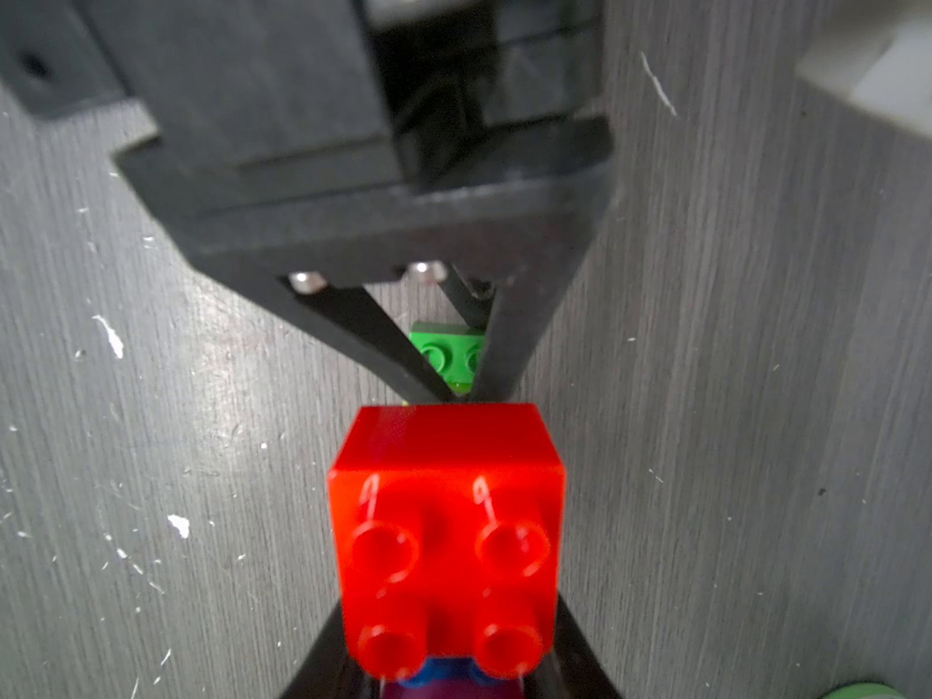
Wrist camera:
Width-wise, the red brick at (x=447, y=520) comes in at 3.3 cm.
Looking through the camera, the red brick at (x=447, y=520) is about 5.7 cm away.
